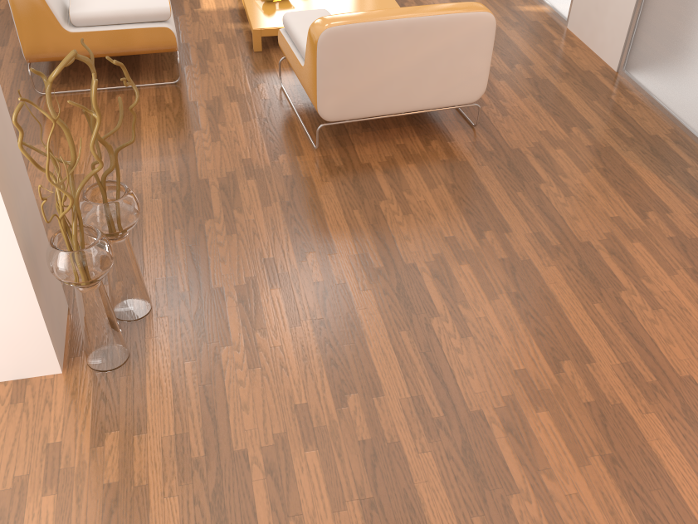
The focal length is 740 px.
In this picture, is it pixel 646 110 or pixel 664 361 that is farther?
pixel 646 110

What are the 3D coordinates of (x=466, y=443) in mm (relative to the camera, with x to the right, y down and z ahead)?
(382, 591, 2387)

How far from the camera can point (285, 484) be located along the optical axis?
225cm

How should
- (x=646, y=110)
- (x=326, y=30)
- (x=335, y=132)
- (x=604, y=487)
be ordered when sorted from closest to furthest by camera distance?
(x=604, y=487) → (x=326, y=30) → (x=335, y=132) → (x=646, y=110)

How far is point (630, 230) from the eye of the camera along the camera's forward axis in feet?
10.9

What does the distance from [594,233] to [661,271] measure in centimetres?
34

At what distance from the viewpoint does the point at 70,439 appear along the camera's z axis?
2359mm

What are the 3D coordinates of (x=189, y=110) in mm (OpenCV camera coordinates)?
(-875, -833, 4066)

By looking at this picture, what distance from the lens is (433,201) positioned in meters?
3.45

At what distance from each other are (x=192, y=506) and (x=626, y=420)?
4.75 ft

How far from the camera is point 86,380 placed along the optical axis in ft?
8.37

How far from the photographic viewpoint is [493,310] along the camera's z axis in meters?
2.88

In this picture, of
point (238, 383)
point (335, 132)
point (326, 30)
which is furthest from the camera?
point (335, 132)

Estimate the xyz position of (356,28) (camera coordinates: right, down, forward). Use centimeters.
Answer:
(3, -106, 339)

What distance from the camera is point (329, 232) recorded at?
324 centimetres

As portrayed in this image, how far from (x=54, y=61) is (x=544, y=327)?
3.36 metres

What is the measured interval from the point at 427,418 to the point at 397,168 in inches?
61.1

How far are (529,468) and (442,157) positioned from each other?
186 cm

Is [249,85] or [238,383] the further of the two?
[249,85]

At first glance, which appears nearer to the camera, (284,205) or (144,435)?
(144,435)

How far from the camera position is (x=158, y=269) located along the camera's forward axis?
119 inches

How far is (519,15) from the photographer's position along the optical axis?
17.2 feet

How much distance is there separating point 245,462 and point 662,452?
4.43 ft
